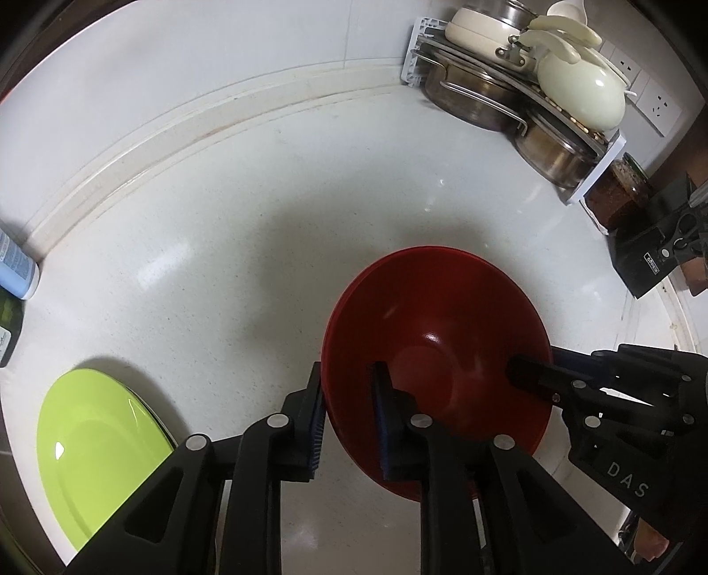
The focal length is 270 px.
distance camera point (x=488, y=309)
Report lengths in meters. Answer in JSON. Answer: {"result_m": 0.14}
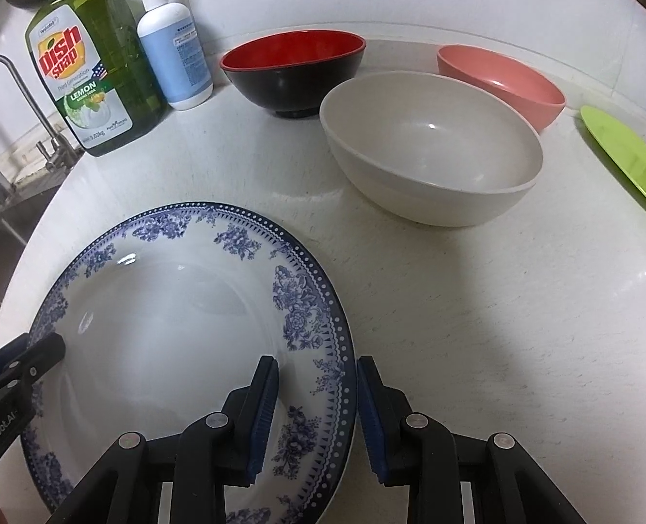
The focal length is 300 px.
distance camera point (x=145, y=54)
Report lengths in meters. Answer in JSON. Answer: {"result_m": 0.21}
